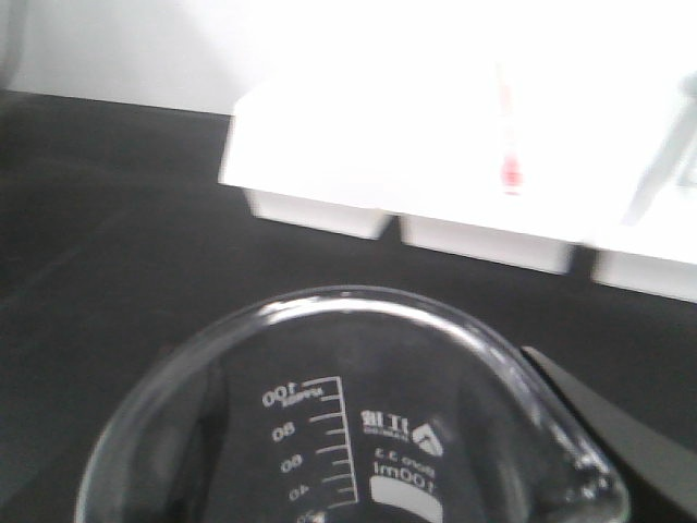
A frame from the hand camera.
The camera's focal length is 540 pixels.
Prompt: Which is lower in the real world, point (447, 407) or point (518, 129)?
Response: Point (518, 129).

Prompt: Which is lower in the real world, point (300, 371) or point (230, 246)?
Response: Point (230, 246).

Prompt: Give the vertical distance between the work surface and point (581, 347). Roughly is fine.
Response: Roughly 0.00 m.

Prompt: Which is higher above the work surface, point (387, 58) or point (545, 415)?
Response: Point (545, 415).

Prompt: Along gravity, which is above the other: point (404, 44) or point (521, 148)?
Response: Point (404, 44).

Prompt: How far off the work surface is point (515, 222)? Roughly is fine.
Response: Roughly 0.06 m.

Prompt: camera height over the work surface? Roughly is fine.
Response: Roughly 0.30 m.

